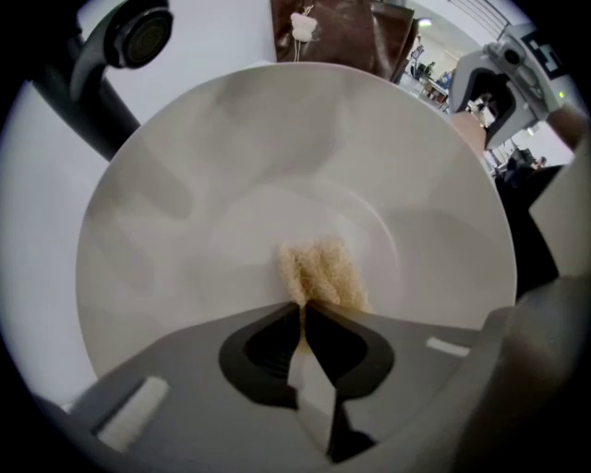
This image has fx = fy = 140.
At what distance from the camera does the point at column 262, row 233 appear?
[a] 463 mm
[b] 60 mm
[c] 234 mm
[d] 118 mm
d

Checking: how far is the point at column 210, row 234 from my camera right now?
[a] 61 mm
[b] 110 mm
b

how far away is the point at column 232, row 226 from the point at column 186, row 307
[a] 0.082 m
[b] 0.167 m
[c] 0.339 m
a

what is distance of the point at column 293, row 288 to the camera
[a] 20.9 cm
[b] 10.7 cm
b

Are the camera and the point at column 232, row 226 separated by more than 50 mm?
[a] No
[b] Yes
b

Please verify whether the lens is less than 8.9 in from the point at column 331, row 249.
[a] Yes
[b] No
a

